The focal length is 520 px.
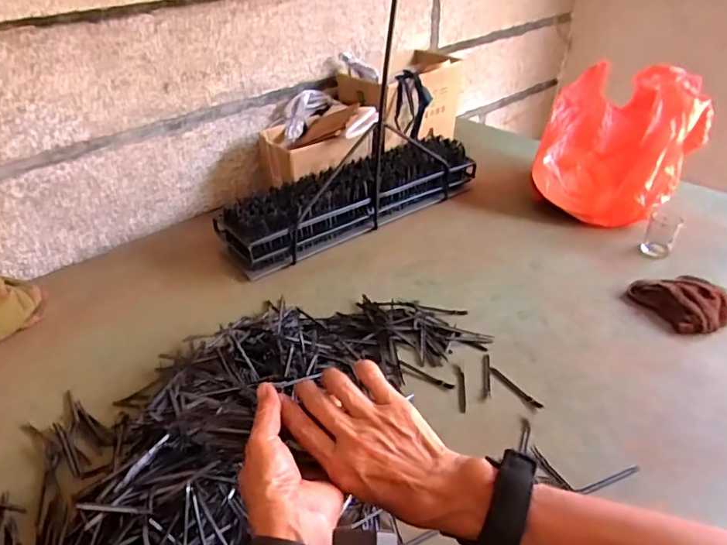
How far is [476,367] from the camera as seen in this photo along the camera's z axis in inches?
30.09

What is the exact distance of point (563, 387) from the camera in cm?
74.3

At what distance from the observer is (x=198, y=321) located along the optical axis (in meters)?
0.823

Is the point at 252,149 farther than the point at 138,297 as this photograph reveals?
Yes

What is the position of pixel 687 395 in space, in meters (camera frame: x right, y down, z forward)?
(0.431, 0.165, 0.722)

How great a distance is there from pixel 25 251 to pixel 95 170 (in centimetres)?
20.1

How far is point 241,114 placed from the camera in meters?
1.117

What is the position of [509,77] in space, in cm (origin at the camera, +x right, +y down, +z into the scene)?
(45.6, -61.6, 166.6)

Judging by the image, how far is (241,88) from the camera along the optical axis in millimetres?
1089

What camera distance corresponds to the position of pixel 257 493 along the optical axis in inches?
12.79

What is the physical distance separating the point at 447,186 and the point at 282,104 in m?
0.416

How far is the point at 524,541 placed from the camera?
327mm

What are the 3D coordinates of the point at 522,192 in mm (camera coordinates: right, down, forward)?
(342, -174, 1145)

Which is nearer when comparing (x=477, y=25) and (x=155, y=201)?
(x=155, y=201)

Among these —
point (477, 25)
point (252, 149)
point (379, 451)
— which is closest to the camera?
point (379, 451)

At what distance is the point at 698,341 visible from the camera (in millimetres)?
791

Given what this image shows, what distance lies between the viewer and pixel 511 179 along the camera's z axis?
1185 mm

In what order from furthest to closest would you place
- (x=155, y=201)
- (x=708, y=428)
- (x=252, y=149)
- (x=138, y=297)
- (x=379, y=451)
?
(x=252, y=149) → (x=155, y=201) → (x=138, y=297) → (x=708, y=428) → (x=379, y=451)

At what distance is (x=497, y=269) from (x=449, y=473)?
667 millimetres

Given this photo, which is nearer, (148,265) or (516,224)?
(148,265)

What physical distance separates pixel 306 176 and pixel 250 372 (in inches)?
20.30

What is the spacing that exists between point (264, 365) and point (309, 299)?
0.769 ft

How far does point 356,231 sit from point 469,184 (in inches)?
12.33
